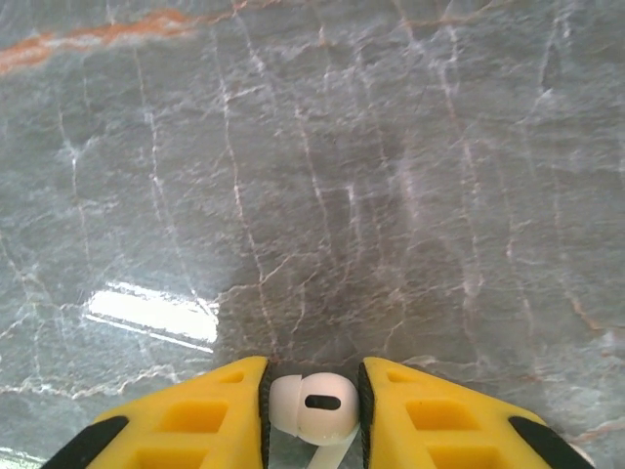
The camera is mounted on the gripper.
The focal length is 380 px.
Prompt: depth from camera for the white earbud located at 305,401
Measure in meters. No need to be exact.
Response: about 0.09 m

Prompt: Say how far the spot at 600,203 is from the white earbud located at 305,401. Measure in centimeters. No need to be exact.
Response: about 8 cm

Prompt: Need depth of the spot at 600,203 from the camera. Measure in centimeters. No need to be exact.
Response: about 9 cm

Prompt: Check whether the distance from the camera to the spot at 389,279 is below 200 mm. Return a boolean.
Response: true

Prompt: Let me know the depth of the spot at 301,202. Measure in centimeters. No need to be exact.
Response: about 9 cm

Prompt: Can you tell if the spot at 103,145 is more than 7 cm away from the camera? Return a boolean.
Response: true

